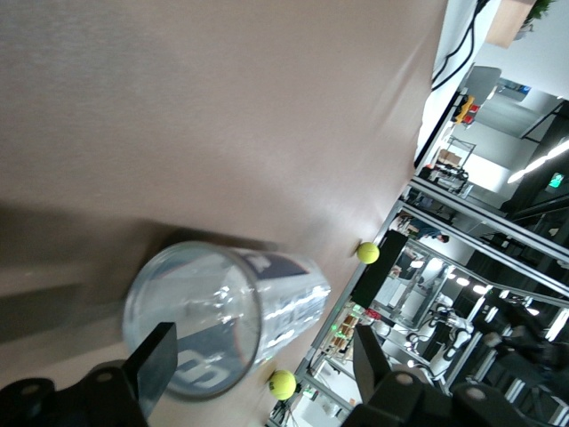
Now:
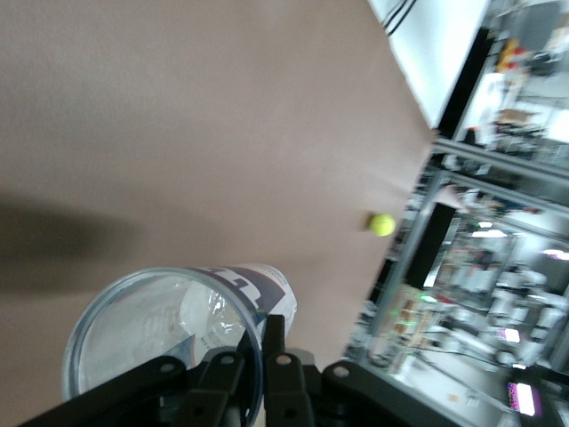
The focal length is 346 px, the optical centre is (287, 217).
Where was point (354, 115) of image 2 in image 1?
[389, 158]
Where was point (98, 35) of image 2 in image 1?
[319, 90]
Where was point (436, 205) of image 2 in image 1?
[389, 231]
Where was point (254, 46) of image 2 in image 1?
[377, 101]
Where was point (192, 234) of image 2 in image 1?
hidden
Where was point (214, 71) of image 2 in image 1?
[353, 123]
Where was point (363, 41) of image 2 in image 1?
[418, 96]
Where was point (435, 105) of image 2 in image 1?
[420, 147]
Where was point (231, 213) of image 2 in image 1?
[305, 249]
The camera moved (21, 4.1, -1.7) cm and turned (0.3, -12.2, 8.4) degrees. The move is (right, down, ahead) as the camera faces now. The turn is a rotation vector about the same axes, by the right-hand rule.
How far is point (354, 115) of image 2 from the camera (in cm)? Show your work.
Same point in image 1: (389, 158)
Lens distortion: small
With the camera's turn undone = (389, 158) rotated by (-0.3, 12.2, -8.4) degrees = (464, 133)
Shift in x = 464 - 354 = 110 px
Pixels from centre = 464 - 287 = 177 px
Depth = (focal length * move right - pixels from centre * move ahead) / shift = (346 * 21 - 177 * (-1.7)) / 110 = (7266 - (-300.9)) / 110 = 7566.9 / 110 = 68.8 cm
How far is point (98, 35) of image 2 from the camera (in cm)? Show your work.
Same point in image 1: (319, 90)
Lens distortion: small
With the camera's turn undone = (319, 90) rotated by (-0.3, 12.2, -8.4) degrees = (376, 78)
Shift in x = 376 - 98 = 278 px
Pixels from centre = 376 - 287 = 89 px
Depth = (focal length * move right - pixels from centre * move ahead) / shift = (346 * 21 - 89 * (-1.7)) / 278 = (7266 - (-151.3)) / 278 = 7417.3 / 278 = 26.7 cm
